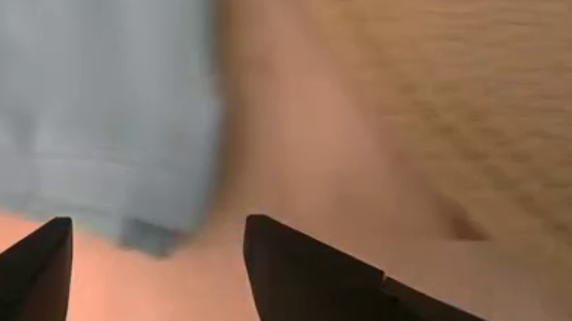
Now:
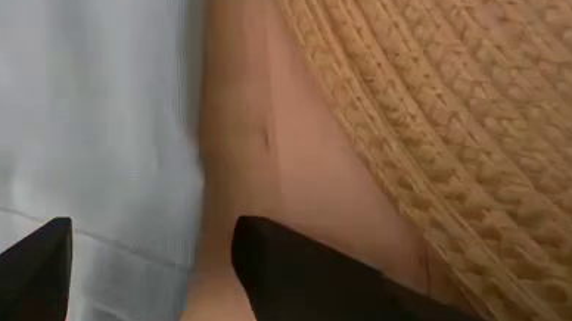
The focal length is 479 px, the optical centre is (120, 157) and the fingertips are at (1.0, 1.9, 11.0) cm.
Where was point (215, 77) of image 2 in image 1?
[231, 23]
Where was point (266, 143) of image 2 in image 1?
[273, 75]
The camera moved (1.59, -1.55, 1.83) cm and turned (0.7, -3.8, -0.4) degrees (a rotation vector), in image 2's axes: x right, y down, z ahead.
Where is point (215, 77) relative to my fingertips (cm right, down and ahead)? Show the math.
Match in image 1: (231, 23)
Lens distortion: small
Corrected for the turn = (231, 23) rotated by (-0.7, 3.8, 0.4) degrees = (266, 28)
Disparity in x = 266 − 215 = 51 px
Pixels from centre = 266 − 120 = 146 px
Depth = (focal length × move right − pixels from centre × move ahead) / disparity = (479 × 1.59 − 146 × 1.83) / 51 = (761.61 − 267.18) / 51 = 494.43 / 51 = 9.7 cm
Right of the camera = (x − centre x) × depth / focal length = (215 − 120) × 9.7 / 479 = 1.9 cm
Down from the camera = (y − centre y) × depth / focal length = (77 − 157) × 9.7 / 479 = -1.6 cm
From the fingertips = (right, down, depth) − fingertips = (1.9, -1.6, 9.7) − (1.0, 1.9, 11.0) = (0.9, -3.5, -1.3) cm
Would closing now pinch that exact spot? no
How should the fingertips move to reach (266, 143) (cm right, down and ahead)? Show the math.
Match in image 1: (273, 75)
Lens distortion: small
Corrected for the turn = (273, 75) rotated by (-0.7, 3.8, 0.4) degrees = (309, 80)
Disparity in y = 80 − 143 = -63 px
Pixels from centre = 80 − 157 = -77 px
Depth = (focal length × move down − pixels from centre × move ahead) / disparity = (479 × (-1.55) − (-77) × 1.83) / (-63) = (-742.45 − (-140.91)) / (-63) = -601.54 / (-63) = 9.5 cm
Right of the camera = (x − centre x) × depth / focal length = (266 − 120) × 9.5 / 479 = 2.9 cm
Down from the camera = (y − centre y) × depth / focal length = (143 − 157) × 9.5 / 479 = -0.3 cm
From the fingertips = (right, down, depth) − fingertips = (2.9, -0.3, 9.5) − (1.0, 1.9, 11.0) = (1.9, -2.2, -1.5) cm
Would closing now pinch that exact spot? no
